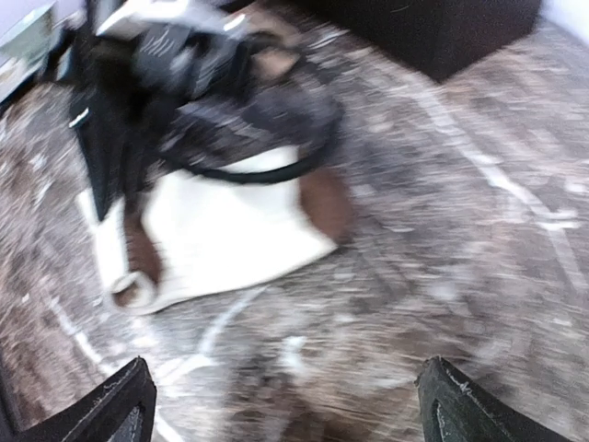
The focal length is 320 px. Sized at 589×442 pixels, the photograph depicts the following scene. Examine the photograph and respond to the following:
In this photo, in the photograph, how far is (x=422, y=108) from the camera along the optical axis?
0.199 m

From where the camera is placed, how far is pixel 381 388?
4.84 inches

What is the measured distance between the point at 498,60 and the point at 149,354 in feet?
1.175

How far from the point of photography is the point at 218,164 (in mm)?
193

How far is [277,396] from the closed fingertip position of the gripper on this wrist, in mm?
42

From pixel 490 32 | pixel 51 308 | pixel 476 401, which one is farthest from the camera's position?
pixel 490 32

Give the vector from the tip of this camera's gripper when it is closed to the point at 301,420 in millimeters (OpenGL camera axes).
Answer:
(6, -36, -27)

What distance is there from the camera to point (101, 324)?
5.90 inches

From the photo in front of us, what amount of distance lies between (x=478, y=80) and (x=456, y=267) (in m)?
0.172

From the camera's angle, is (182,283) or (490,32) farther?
(490,32)

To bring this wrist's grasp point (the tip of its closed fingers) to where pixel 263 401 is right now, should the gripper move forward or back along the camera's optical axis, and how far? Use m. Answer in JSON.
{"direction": "forward", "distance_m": 0.032}

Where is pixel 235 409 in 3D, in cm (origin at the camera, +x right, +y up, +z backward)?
(-2.3, -8.5, -12.5)

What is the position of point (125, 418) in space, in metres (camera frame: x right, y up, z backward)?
(-0.051, -0.062, -0.077)

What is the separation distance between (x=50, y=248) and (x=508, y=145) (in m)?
0.328

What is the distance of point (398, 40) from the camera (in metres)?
0.205

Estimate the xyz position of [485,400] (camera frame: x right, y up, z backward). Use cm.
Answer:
(5.2, -4.6, -6.1)

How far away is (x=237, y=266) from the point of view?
156 millimetres

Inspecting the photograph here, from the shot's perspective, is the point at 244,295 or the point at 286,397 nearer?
the point at 286,397

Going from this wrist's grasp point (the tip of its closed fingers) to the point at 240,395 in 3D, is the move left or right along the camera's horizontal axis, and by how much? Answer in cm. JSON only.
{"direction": "left", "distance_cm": 2.1}

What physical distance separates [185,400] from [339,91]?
0.216m

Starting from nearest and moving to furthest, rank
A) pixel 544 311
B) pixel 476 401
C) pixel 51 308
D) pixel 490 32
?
pixel 476 401
pixel 544 311
pixel 51 308
pixel 490 32

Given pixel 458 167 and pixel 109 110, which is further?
pixel 458 167

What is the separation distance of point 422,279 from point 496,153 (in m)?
0.109

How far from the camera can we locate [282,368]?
0.132m

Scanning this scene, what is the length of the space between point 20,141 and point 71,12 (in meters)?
0.393

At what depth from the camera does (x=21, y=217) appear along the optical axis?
0.196 metres

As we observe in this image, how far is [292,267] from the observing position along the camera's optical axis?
15.2 cm
